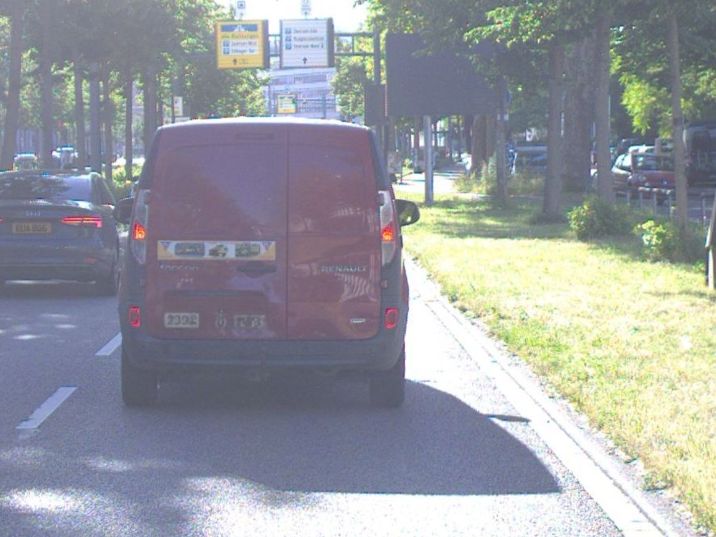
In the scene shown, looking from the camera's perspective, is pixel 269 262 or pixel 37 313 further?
pixel 37 313

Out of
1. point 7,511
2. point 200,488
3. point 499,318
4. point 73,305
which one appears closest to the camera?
point 7,511

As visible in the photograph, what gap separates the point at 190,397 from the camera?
16579mm

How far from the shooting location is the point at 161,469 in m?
13.9

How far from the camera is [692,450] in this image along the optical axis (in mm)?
14039

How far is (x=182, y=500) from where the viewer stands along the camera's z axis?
41.8 ft

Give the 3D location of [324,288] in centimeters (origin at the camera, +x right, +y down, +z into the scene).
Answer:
(-19, 12, 1603)

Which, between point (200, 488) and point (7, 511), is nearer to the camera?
point (7, 511)

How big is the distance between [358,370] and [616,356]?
503cm

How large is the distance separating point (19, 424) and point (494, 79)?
55.4 meters

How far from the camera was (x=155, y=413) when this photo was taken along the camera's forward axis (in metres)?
16.4

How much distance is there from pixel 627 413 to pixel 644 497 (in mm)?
2905

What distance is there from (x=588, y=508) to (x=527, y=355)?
31.2 ft

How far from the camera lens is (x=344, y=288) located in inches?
632

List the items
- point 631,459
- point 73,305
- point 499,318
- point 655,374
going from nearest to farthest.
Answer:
point 631,459 < point 655,374 < point 499,318 < point 73,305

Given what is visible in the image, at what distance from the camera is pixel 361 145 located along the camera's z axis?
1608 centimetres

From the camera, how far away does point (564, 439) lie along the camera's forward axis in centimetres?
1580

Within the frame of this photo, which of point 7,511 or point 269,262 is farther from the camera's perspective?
point 269,262

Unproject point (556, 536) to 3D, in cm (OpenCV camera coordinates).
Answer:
(82, 110, 1156)

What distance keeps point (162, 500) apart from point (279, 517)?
0.85 m

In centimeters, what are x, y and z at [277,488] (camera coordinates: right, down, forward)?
(-38, 103, 1317)

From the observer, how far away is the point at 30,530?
11.7 meters

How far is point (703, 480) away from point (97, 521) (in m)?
2.77
